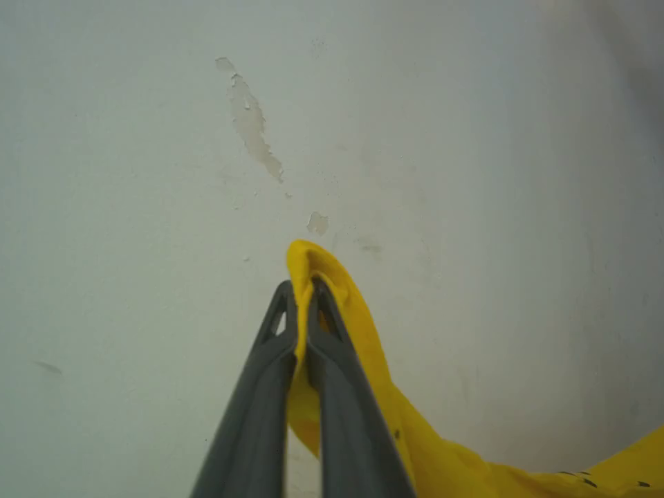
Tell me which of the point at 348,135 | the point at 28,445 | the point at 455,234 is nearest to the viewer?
the point at 28,445

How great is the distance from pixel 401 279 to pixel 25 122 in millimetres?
363

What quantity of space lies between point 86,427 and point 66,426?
0.043 feet

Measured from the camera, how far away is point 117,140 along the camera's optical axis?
0.26 m

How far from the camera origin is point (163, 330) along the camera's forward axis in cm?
26.4

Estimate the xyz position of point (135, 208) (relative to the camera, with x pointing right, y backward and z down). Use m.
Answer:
(-0.156, -0.263, -0.032)

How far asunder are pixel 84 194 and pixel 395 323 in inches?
12.26

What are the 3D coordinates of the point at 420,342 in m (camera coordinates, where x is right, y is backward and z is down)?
(0.094, -0.375, 0.100)

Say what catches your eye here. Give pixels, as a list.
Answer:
- garment [355,325]

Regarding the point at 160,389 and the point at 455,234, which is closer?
the point at 160,389

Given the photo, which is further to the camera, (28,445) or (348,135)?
(348,135)

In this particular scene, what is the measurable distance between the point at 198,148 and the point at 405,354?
0.954 ft

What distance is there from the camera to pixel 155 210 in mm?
270

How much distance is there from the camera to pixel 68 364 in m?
0.23

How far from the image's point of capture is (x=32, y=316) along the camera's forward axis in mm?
231

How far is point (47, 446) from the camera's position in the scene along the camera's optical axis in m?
0.23

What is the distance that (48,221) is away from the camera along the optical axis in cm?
23.8

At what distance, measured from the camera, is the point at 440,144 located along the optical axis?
40.0 centimetres
